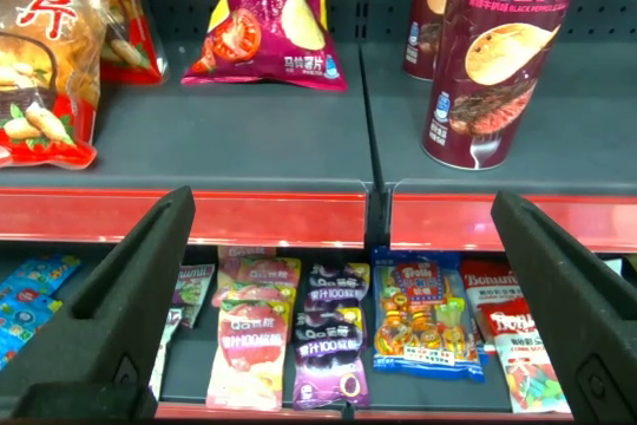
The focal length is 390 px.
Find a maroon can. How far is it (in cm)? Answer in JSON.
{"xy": [499, 31], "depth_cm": 22.4}
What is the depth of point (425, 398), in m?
0.551
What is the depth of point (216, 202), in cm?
23.6
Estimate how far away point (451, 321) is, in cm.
61.5
